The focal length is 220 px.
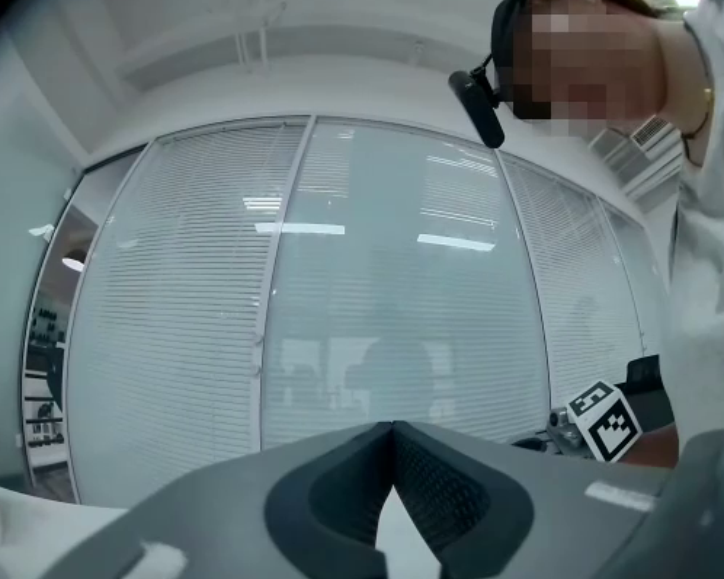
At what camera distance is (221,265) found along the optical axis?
77.0cm

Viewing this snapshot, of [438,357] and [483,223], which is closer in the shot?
[438,357]

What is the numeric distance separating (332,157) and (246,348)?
0.886 metres

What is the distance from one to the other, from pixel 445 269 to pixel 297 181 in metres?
0.728

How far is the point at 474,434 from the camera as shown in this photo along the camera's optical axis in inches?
23.15

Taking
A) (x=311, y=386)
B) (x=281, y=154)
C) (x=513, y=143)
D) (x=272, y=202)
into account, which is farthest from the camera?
(x=513, y=143)

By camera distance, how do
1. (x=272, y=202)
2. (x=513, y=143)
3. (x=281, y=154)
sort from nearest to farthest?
1. (x=272, y=202)
2. (x=281, y=154)
3. (x=513, y=143)

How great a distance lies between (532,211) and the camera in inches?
38.08

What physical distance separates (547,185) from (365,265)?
1375mm

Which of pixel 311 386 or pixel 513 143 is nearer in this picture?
pixel 311 386

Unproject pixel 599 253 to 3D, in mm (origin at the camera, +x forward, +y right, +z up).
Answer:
(942, 1530, 289)

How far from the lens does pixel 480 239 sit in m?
0.860

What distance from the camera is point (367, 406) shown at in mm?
626

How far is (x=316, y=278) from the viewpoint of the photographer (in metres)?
0.765

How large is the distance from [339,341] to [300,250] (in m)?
0.356

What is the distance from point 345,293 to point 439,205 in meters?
0.573

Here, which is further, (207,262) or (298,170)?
(298,170)

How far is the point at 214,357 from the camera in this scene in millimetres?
657

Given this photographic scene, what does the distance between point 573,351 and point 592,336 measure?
20.7 cm

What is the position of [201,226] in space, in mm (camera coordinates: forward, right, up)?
(828, -670, 270)

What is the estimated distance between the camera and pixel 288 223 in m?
0.838

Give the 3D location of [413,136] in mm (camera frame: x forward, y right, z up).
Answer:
(1082, 257, 862)

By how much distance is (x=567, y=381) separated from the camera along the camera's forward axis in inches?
25.66
